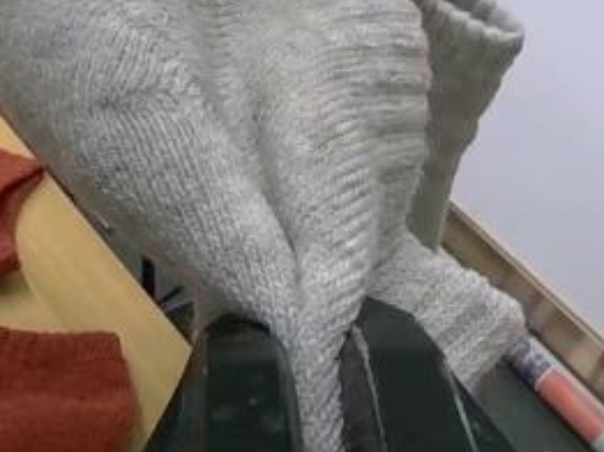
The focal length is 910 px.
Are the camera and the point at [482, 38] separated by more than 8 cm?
Yes
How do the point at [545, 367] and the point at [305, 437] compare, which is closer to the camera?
The point at [305, 437]
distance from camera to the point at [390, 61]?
11.1 cm
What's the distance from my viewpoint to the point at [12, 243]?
34.2 cm
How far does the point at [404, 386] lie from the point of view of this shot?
7.6 cm
